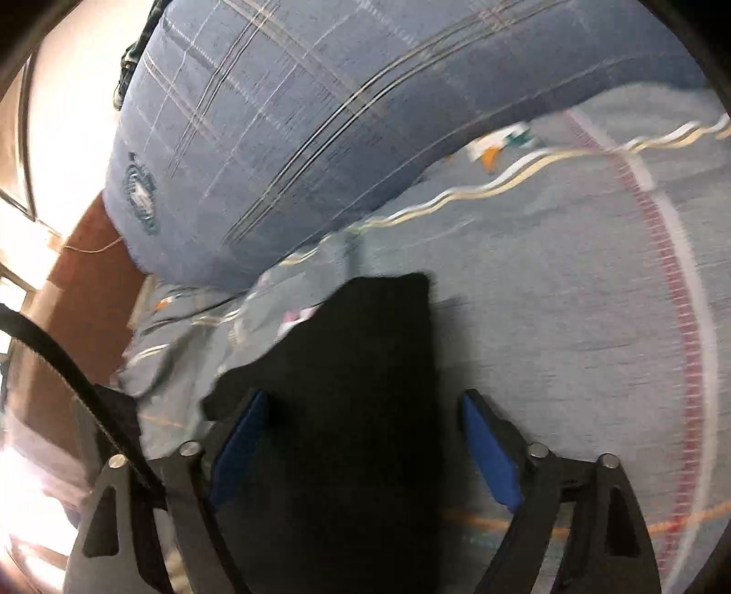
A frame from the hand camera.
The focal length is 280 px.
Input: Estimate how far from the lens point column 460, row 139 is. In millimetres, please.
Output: 211
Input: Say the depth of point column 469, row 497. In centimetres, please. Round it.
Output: 9
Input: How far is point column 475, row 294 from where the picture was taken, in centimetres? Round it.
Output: 14
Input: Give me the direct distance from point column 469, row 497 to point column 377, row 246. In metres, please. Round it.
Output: 0.19
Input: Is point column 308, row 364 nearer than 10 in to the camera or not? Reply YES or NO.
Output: YES.
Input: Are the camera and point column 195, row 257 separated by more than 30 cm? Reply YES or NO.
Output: YES.
